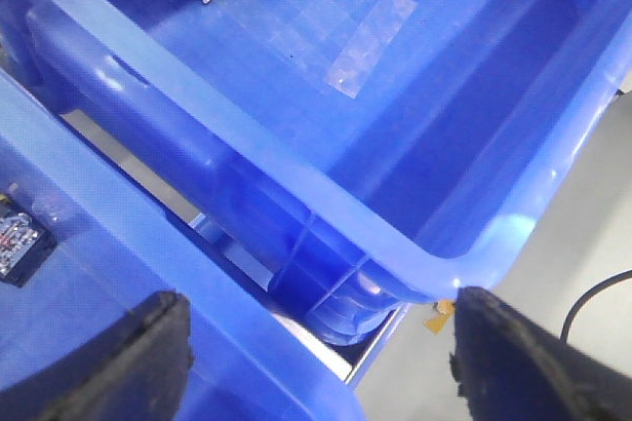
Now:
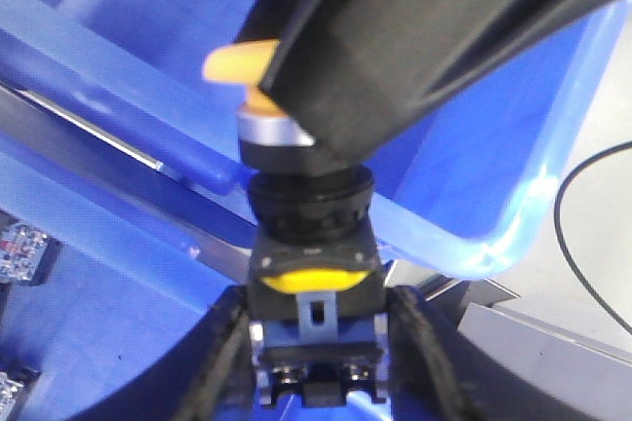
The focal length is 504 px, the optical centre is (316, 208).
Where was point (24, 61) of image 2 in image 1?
[61, 35]
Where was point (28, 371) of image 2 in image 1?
out of view
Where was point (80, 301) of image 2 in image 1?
[49, 312]
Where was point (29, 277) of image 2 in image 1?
[6, 271]
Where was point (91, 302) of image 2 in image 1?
[60, 316]
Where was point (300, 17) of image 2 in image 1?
moved
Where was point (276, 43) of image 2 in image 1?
out of view
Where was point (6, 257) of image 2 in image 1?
out of view
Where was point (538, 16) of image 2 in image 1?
moved
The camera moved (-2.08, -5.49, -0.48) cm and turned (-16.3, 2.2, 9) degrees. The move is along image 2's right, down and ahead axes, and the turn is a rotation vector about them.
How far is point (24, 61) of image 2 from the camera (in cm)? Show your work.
Same point in image 1: (61, 35)
Lens distortion: small
Without the rotation = (61, 35) rotated by (16.3, -2.2, -9) degrees = (-44, -99)
Shift in y = -99 − 61 = -160 px
Pixels from centre = -99 − 208 = -307 px
Depth = (focal length × move down − pixels from centre × move ahead) / shift = (504 × (-5.49) − (-307) × (-0.48)) / (-160) = (-2766.96 − 147.36) / (-160) = -2914.32 / (-160) = 18.2 cm
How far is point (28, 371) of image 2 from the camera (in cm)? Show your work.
Same point in image 1: out of view, so can't triangulate
Depth by eye ≈ 28.7 cm
